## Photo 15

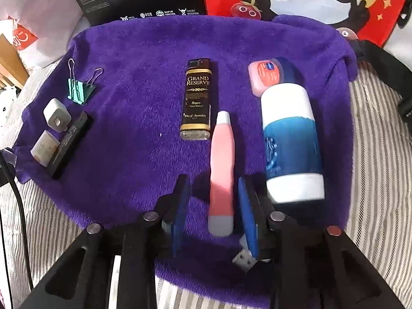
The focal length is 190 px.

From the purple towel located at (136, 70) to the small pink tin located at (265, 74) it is 14 cm.
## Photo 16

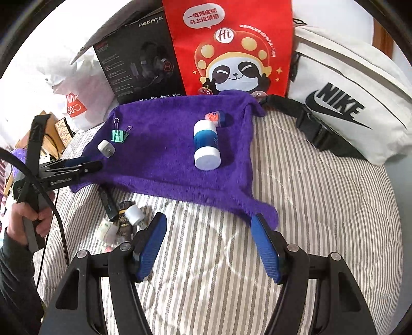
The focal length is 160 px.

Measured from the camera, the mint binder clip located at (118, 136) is 30 cm away.
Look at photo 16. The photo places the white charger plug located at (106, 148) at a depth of 27 cm.
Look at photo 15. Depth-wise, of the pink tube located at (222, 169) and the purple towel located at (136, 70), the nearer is the pink tube.
